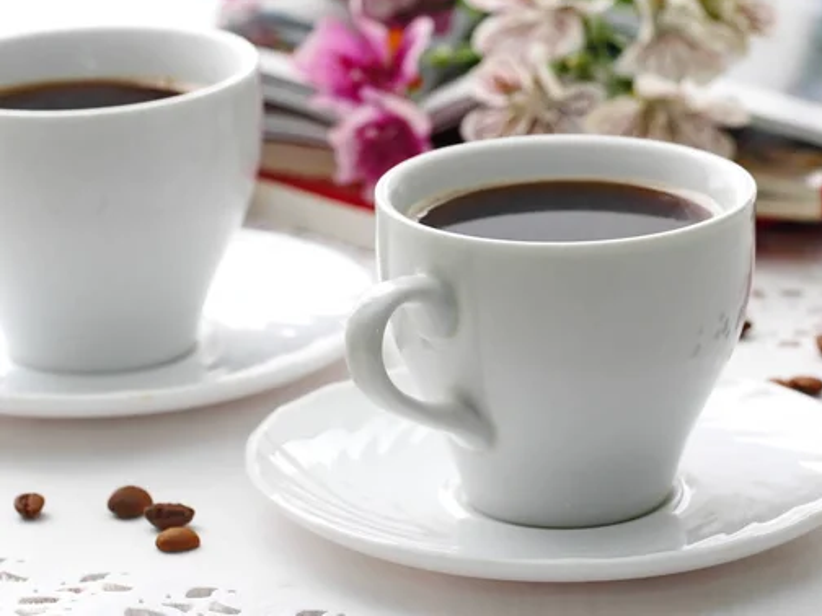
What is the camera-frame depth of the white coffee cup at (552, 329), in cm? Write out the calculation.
Edge pixels: (346, 329), (741, 329)
Real span across the view ≈ 9.1 cm
Span in pixels = 741 - 346 = 395 px
Focal length ≈ 3030 px
Distance = focal length × real span / span in pixels = 3030 × 9.1 / 395 = 69.8 cm
